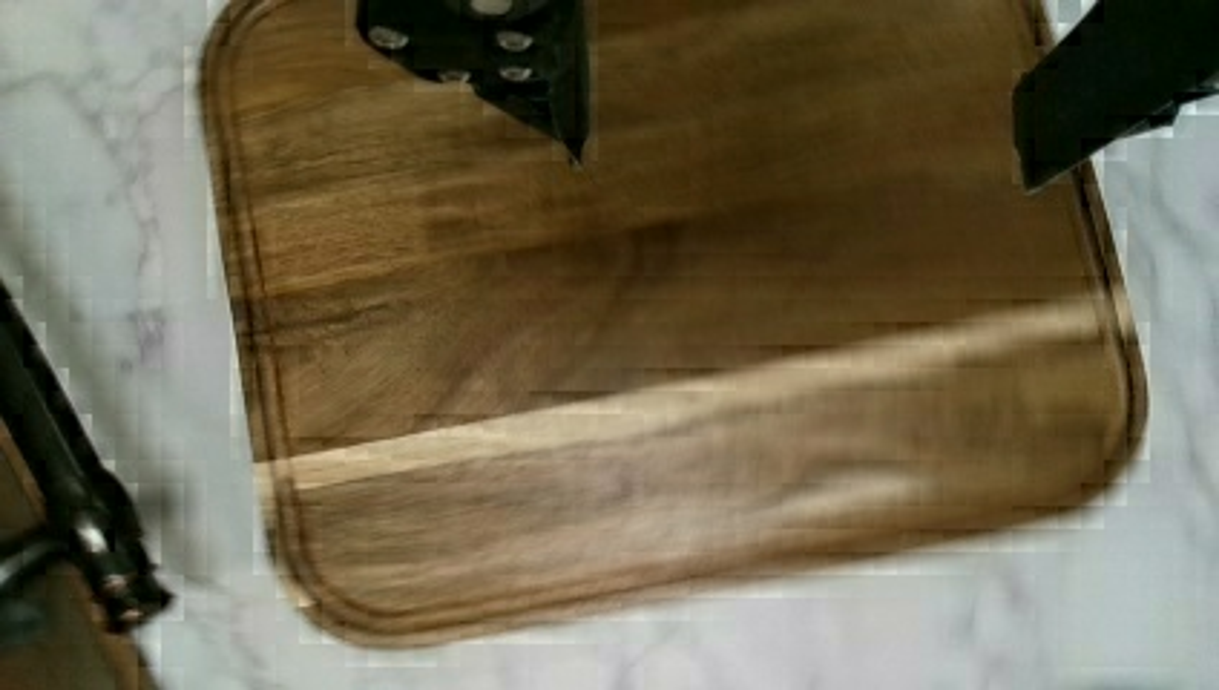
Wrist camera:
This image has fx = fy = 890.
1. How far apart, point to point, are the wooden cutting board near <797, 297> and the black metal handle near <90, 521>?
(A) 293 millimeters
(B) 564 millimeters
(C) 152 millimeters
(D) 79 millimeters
A
